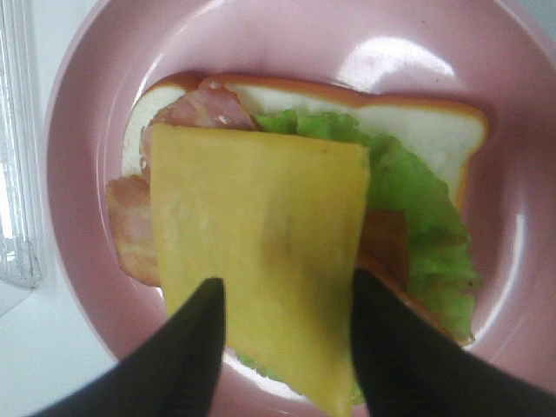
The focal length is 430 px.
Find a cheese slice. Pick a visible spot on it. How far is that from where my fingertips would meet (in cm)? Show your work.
Where the fingertips would meet: at (278, 305), depth: about 12.0 cm
Cheese slice: at (257, 210), depth: about 13.6 cm
Ahead = object depth - fingertip depth = 13.6 - 12.0 = 1.6 cm
Right of the fingertips: about -0.6 cm
Down from the fingertips: about -2.6 cm
Total distance = sqrt(ahead^2 + right^2 + down^2) = sqrt(1.6^2 + (-0.6)^2 + (-2.6)^2) = 3.1 cm
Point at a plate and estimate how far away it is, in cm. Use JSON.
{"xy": [472, 52], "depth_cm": 13.4}
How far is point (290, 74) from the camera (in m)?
0.16
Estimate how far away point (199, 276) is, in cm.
15.8
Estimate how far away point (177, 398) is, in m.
0.07
